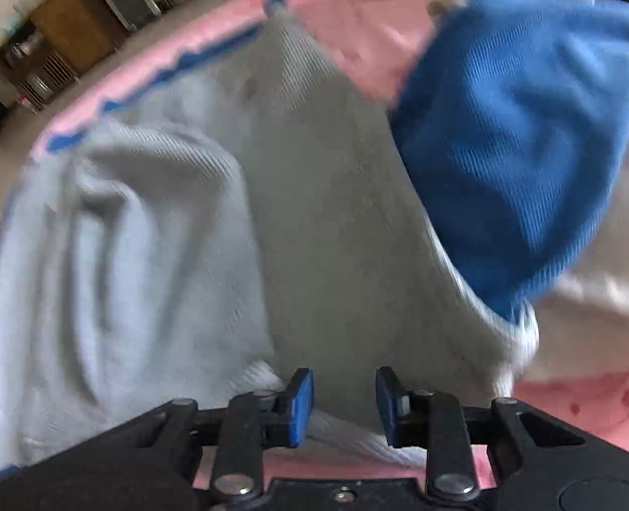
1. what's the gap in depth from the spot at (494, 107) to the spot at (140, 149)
I'd say 12 centimetres.
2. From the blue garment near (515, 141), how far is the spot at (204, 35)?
44 centimetres
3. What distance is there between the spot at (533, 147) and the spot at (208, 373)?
Just about 19 centimetres.
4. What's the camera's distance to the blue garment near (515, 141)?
Depth: 14 centimetres.
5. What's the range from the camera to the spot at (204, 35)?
Maybe 42 centimetres.
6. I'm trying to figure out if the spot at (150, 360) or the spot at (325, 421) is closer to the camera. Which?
The spot at (325, 421), it seems.
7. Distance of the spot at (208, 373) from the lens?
Close to 19 centimetres.
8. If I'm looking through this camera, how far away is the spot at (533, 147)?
That's 13 centimetres.
